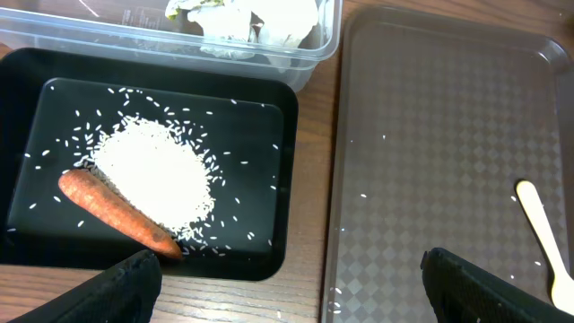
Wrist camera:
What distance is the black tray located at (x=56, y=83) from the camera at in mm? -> 296 millimeters
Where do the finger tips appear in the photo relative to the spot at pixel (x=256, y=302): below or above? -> above
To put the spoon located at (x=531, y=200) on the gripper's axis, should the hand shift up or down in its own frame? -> down
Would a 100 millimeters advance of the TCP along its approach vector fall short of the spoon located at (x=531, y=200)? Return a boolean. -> true
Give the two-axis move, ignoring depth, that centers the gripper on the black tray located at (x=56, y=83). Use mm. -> 239 millimeters to the left, 14 millimeters up
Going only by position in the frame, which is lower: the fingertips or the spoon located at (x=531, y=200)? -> the fingertips
